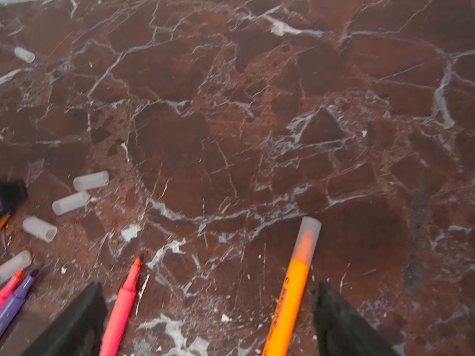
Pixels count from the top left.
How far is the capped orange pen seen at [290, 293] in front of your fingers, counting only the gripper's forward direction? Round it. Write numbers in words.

Eight centimetres

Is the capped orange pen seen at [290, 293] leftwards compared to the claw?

No

